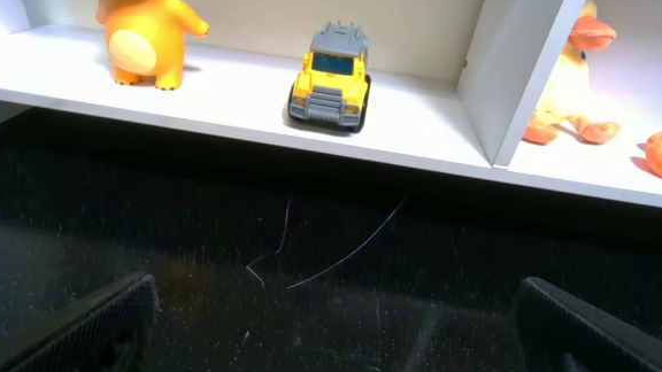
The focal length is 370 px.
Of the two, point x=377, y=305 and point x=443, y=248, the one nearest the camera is point x=377, y=305.
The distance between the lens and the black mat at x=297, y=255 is 316 millimetres.
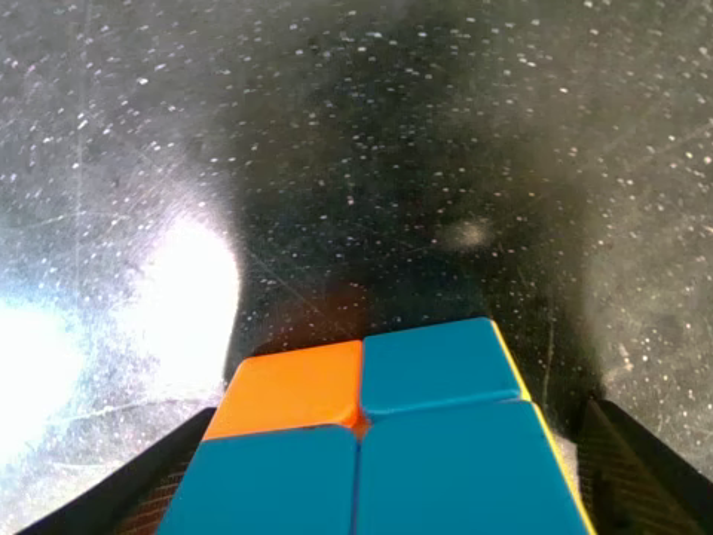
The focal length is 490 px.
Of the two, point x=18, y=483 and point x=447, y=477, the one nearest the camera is point x=447, y=477.
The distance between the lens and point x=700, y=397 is 98 millimetres.
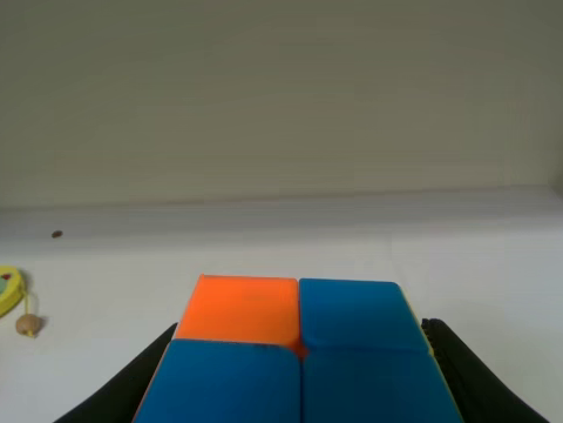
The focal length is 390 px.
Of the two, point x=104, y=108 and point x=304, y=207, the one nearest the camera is point x=104, y=108.
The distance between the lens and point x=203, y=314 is 81 millimetres.
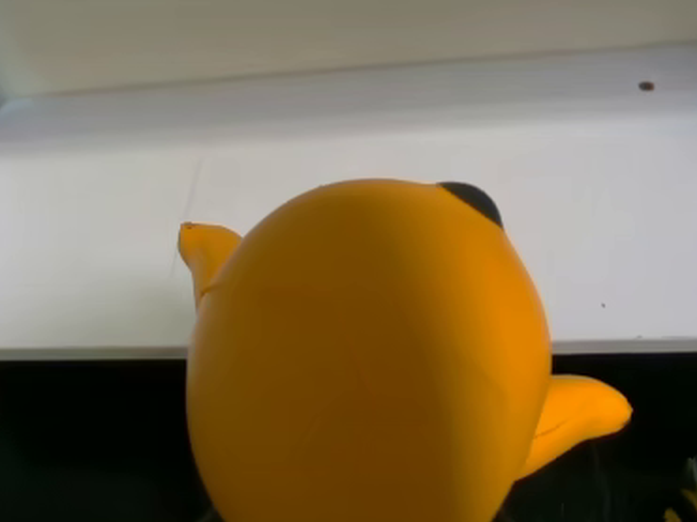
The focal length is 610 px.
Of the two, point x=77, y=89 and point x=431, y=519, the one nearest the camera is point x=431, y=519.
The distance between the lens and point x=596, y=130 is 328 millimetres.
